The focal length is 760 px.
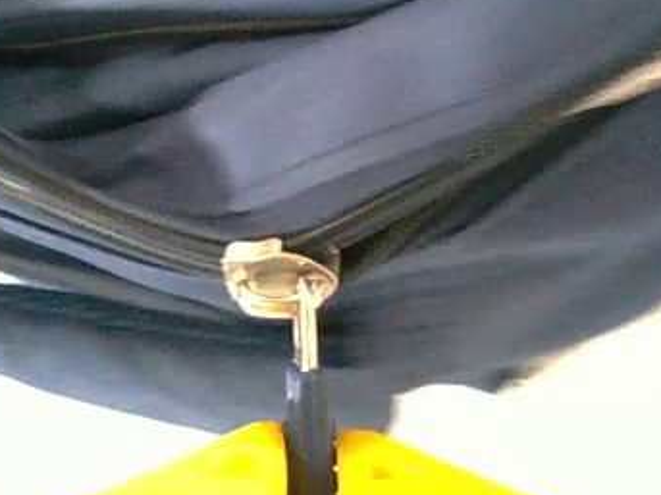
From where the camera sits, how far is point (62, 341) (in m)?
0.146

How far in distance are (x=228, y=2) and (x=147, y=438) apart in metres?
0.114

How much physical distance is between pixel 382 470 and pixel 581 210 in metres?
0.074

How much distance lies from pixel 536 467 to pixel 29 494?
5.27 inches

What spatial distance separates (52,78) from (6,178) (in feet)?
0.160

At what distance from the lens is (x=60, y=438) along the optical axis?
0.208 m

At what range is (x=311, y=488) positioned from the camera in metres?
0.079

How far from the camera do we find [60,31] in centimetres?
15.9

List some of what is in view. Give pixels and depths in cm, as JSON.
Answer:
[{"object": "silver zipper slider", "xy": [280, 276], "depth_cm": 10.1}]

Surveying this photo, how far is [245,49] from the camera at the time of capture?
5.74 inches

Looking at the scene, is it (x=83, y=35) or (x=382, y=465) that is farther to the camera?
(x=83, y=35)

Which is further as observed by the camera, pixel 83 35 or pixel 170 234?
pixel 83 35

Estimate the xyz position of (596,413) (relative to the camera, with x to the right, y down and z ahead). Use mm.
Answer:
(55, 34, 162)

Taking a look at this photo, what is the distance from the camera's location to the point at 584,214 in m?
0.133

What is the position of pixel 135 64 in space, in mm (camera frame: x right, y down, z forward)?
(-41, -39, 156)

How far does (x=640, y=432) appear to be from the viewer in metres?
0.159

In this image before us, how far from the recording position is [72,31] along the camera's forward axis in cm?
15.8
